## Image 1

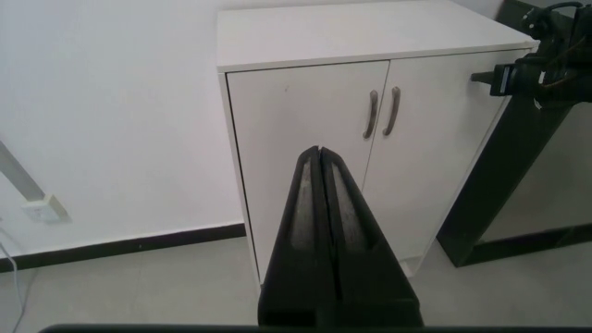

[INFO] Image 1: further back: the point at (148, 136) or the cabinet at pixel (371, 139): The point at (148, 136).
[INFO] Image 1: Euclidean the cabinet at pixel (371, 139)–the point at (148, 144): 575 mm.
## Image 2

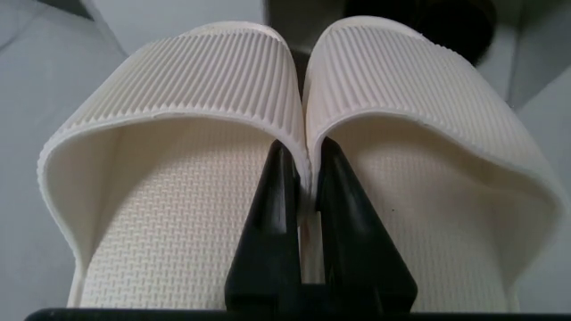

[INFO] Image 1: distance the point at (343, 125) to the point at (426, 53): 165 mm.
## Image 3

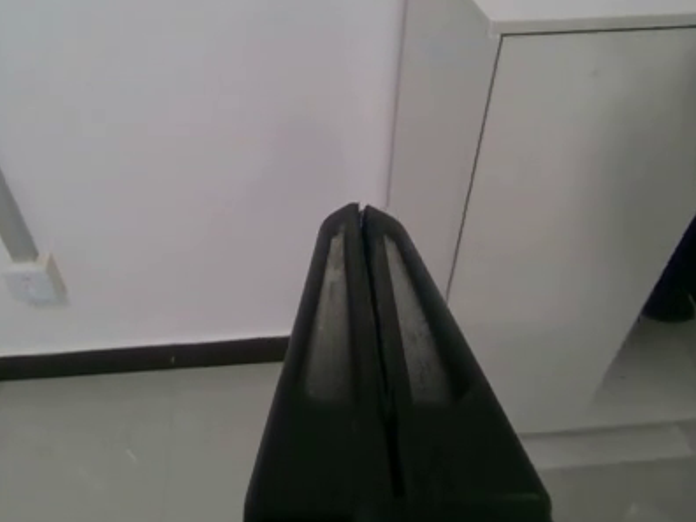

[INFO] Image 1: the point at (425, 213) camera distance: 757 mm.
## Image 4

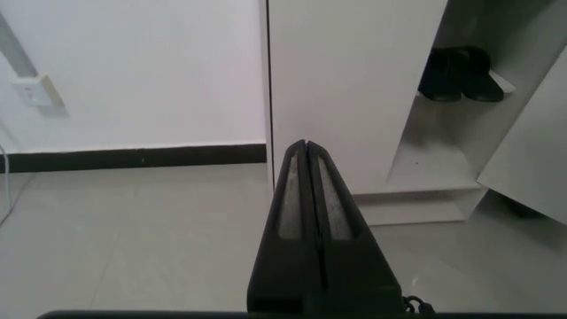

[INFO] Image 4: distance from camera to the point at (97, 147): 851 mm.
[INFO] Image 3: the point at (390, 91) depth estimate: 768 mm.
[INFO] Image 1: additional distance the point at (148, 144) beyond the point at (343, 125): 280 mm.
